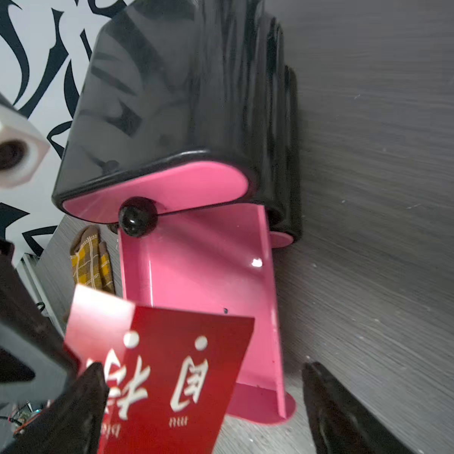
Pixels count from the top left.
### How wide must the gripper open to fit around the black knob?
0.029 metres

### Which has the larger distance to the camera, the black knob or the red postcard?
the black knob

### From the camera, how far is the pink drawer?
0.262 metres

